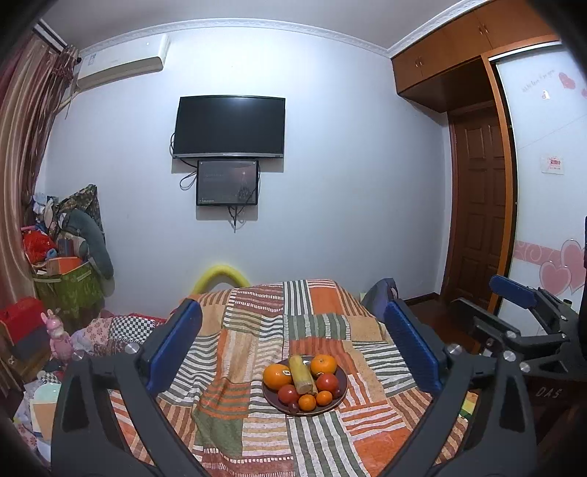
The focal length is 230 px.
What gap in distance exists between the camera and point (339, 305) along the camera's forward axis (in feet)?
2.673

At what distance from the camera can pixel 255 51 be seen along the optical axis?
4.179ft

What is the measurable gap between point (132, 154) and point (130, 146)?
0.222ft

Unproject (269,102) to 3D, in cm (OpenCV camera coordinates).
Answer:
(-16.5, -90.0, 131.4)

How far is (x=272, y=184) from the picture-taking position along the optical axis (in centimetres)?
148.0

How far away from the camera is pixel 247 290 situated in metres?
0.831

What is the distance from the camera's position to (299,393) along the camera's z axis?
37.3 cm

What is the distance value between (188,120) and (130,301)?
1.359 metres

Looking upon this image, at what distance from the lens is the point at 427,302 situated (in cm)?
201.3

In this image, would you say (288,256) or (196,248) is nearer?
(196,248)

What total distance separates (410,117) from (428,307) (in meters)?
1.868

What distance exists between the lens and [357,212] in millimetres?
1676

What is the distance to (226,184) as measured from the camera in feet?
4.347

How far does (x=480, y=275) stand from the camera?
59.41 inches

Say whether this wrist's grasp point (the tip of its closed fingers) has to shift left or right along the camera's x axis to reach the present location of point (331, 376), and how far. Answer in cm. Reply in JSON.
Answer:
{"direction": "right", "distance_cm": 7.9}

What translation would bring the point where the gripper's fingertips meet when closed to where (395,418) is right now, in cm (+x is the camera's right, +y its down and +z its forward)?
(20.0, 32.4, 17.3)

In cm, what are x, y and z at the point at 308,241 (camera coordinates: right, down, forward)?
(9.9, 3.8, 160.8)

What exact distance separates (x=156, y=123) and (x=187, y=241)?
2.869ft

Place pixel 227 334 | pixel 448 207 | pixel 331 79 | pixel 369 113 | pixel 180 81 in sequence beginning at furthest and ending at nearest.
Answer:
pixel 448 207 → pixel 369 113 → pixel 331 79 → pixel 180 81 → pixel 227 334

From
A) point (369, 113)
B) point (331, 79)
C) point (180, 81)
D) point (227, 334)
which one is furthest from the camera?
point (369, 113)

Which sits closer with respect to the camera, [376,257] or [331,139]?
[331,139]

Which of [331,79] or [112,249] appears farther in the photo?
[331,79]

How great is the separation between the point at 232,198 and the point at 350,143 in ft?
3.178

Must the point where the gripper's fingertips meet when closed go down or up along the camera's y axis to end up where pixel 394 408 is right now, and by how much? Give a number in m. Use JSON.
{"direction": "down", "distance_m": 0.327}

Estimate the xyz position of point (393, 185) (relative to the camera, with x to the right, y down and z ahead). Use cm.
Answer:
(83.3, -43.2, 173.2)

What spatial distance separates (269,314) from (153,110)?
1.530 m

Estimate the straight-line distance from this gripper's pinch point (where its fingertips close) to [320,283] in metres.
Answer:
0.843
